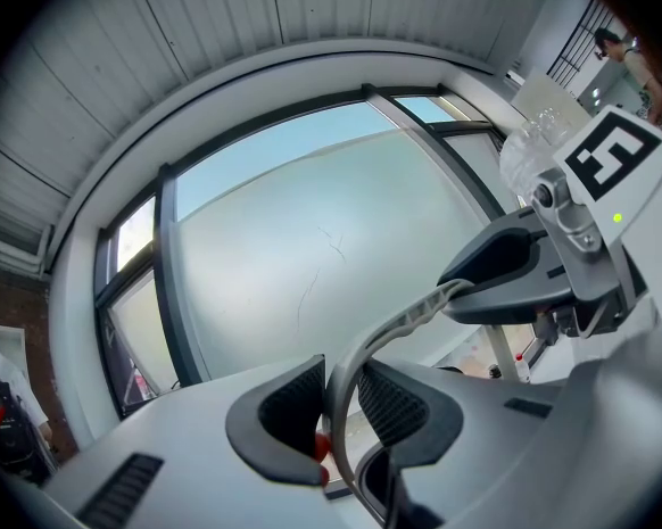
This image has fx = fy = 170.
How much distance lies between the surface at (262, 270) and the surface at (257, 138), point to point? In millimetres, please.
Somewhere around 961 millimetres.
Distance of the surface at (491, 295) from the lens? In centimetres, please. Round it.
Approximately 9 centimetres.
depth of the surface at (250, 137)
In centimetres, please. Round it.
The camera is 101 centimetres from the surface at (250, 137).
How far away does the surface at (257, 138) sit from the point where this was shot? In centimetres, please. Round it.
The camera is 100 centimetres from the surface at (257, 138).
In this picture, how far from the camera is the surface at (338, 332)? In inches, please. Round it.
The surface at (338, 332) sits about 26 inches away.
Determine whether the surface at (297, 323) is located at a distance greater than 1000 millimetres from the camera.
no
